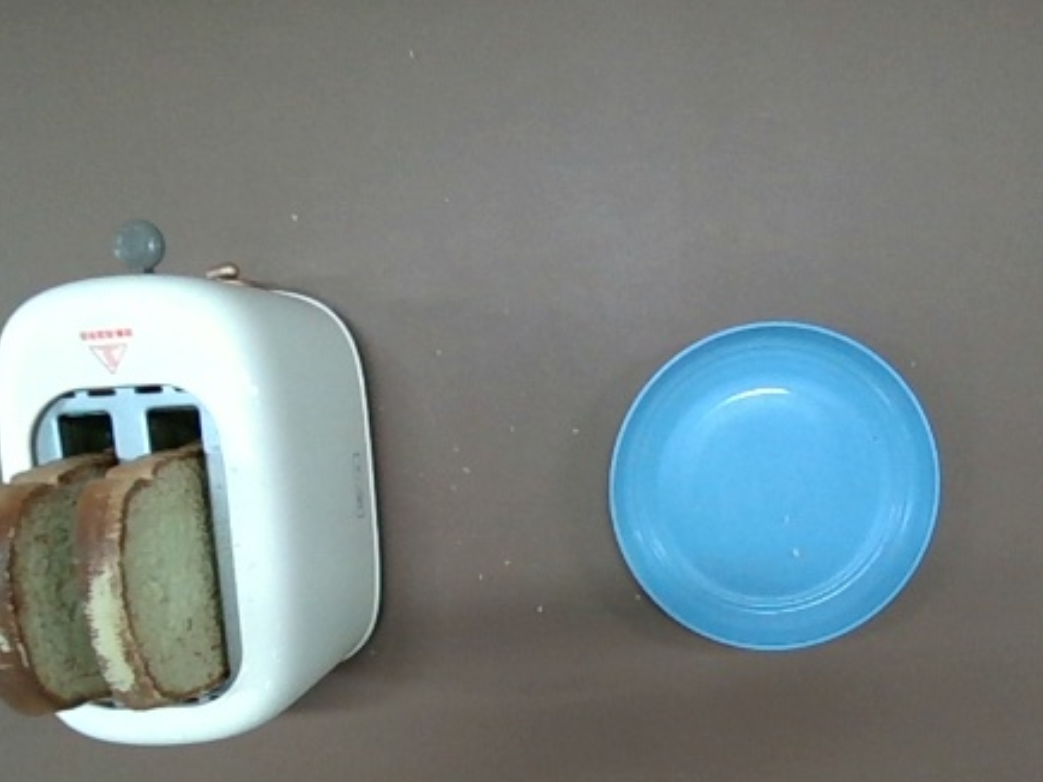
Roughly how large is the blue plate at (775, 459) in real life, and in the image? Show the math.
Real size: about 19.8 cm
Opposite edges: (610, 485), (938, 485)
Apparent size = 938 - 610 = 328 px
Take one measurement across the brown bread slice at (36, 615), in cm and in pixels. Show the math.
Real size: about 10.2 cm
Opposite edges: (35, 713), (40, 466)
Apparent size = sqrt((40 - 35)^2 + (713 - 466)^2) = 247 px
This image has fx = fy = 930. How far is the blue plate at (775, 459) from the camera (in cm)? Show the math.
Distance = focal length * real size / apparent size = 930 * 19.8 / 328 = 56.1 cm
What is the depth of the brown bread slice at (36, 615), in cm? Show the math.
Distance = focal length * real size / apparent size = 930 * 10.2 / 247 = 38.4 cm
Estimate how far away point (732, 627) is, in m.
0.578
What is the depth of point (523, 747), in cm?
60.5
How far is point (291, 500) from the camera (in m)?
0.451
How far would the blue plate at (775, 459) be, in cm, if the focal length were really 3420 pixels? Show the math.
Distance = focal length * real size / apparent size = 3420 * 19.8 / 328 = 206.5 cm
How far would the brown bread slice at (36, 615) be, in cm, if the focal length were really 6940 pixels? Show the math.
Distance = focal length * real size / apparent size = 6940 * 10.2 / 247 = 286.6 cm
